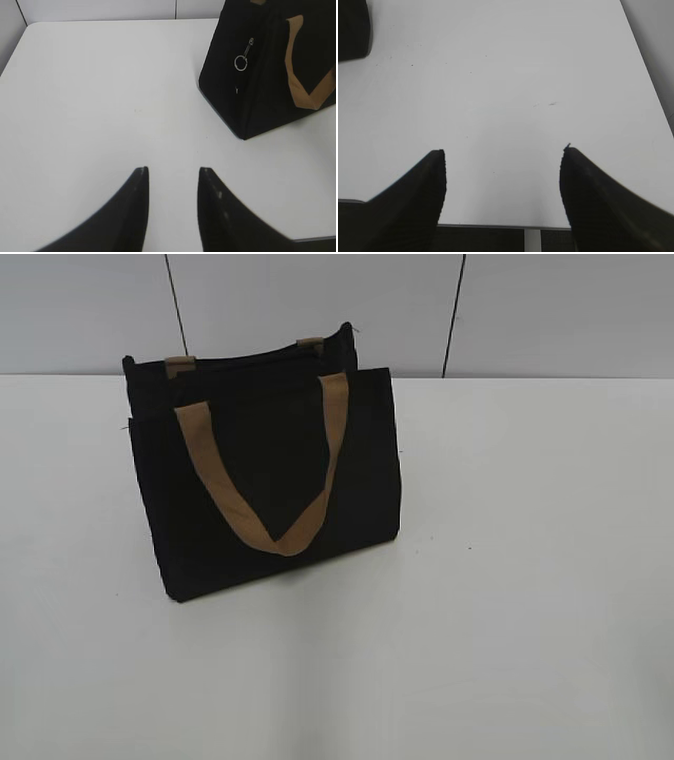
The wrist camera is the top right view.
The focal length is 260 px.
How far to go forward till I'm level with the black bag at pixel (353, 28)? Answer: 30.5 centimetres.
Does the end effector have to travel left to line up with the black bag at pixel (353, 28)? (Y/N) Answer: Y.
